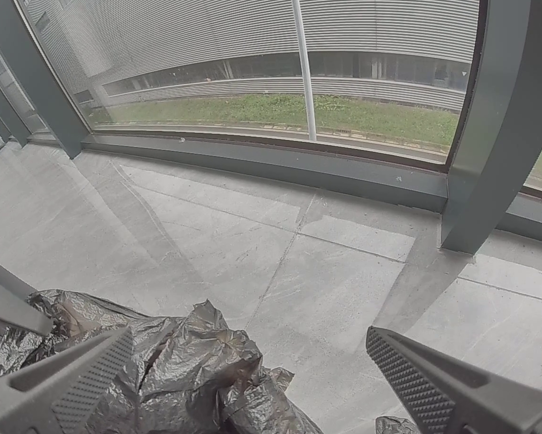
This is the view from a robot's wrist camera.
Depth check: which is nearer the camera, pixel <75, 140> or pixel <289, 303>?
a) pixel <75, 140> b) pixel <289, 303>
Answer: b) pixel <289, 303>
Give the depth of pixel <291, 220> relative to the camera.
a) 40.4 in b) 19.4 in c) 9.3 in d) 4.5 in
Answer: b) 19.4 in
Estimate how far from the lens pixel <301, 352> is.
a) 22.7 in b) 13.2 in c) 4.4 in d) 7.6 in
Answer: b) 13.2 in
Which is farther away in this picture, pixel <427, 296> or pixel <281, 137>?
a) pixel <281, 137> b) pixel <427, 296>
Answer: a) pixel <281, 137>
